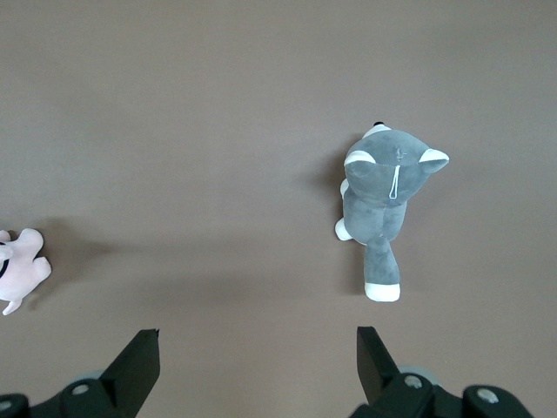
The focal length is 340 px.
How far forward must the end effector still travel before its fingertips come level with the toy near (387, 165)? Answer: Approximately 11.6 inches.
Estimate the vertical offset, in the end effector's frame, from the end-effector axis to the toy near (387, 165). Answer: Up by 3.4 inches.
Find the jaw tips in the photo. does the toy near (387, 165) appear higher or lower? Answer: Higher.
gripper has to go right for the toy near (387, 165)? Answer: Yes
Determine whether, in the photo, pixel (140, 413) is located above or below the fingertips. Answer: Below.
